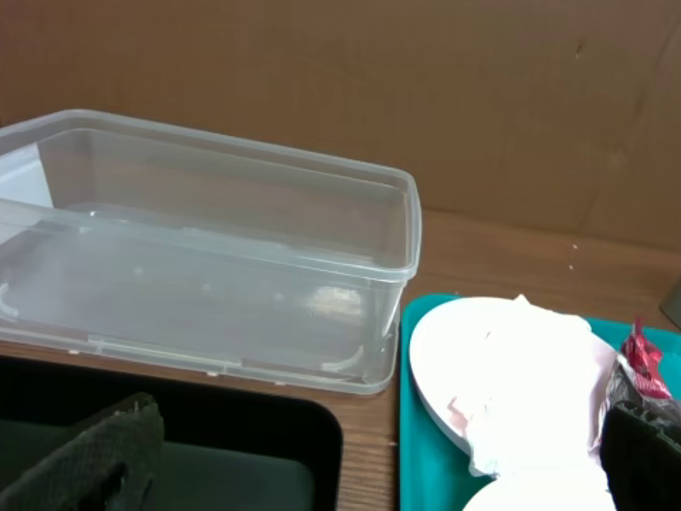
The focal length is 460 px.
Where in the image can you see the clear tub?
[172, 243]

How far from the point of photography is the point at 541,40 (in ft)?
1.65

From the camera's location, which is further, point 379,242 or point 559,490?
point 379,242

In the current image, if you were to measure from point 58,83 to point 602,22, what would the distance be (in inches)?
25.28

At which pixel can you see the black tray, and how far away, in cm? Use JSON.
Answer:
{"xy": [213, 454], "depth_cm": 26.9}

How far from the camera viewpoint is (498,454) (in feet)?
0.92

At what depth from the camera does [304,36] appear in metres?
0.53

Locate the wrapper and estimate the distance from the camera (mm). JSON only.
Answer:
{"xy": [644, 372], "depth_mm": 312}

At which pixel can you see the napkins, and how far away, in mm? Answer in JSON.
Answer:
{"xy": [525, 383], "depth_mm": 341}

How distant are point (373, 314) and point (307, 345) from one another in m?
0.06

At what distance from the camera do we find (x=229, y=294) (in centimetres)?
29.4

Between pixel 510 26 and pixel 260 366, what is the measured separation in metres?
0.45

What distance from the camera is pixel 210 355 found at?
32.9cm

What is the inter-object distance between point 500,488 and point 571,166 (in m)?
0.48

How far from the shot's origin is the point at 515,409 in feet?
1.04

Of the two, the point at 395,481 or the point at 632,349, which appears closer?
the point at 395,481

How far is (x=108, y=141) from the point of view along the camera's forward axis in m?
0.43

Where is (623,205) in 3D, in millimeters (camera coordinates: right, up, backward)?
(387, 69, -594)

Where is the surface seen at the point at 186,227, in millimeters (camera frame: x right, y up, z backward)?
(-150, 27, -470)

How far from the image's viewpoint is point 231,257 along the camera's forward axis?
0.894 feet
